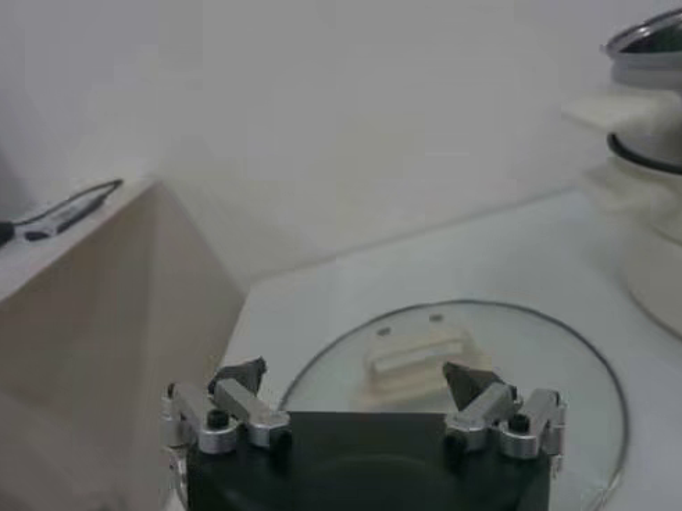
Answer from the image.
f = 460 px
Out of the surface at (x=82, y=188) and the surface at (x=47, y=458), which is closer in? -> The surface at (x=82, y=188)
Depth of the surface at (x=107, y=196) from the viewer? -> Approx. 21 inches
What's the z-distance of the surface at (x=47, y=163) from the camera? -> Approx. 25 inches
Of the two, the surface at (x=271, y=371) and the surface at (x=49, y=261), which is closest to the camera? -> The surface at (x=49, y=261)
